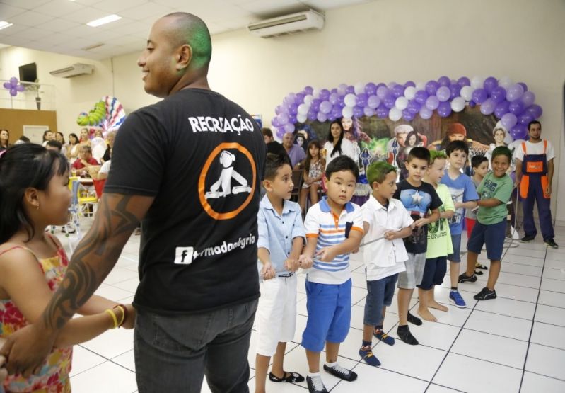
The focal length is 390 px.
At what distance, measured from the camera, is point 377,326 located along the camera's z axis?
8.84 ft

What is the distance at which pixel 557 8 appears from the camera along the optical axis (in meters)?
5.36

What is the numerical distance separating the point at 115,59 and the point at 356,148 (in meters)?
7.99

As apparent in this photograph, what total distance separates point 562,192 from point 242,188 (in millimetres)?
6384

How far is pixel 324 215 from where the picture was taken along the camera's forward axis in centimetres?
206

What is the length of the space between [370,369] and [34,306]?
6.16 feet

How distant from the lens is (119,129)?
858mm

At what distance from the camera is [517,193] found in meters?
5.52

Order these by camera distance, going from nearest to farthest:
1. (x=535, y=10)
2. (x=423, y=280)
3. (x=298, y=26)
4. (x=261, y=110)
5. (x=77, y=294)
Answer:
1. (x=77, y=294)
2. (x=423, y=280)
3. (x=535, y=10)
4. (x=298, y=26)
5. (x=261, y=110)

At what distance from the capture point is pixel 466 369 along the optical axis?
2264 millimetres

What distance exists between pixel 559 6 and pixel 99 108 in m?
9.97

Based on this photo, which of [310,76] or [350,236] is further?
[310,76]

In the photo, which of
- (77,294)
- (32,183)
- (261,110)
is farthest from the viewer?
(261,110)

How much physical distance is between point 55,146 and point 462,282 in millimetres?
4694

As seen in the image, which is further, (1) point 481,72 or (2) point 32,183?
(1) point 481,72

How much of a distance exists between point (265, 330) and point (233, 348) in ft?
2.66

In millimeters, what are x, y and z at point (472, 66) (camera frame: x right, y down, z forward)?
(2900, -1984, 6020)

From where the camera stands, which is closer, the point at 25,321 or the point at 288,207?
the point at 25,321

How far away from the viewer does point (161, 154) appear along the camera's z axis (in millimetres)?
861

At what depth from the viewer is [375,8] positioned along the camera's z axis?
6.79 metres

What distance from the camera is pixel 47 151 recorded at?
3.74ft

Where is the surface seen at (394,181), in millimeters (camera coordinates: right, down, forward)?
(670, -89, 2354)

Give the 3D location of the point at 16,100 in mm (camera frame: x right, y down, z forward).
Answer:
(-8433, -3028, 12523)
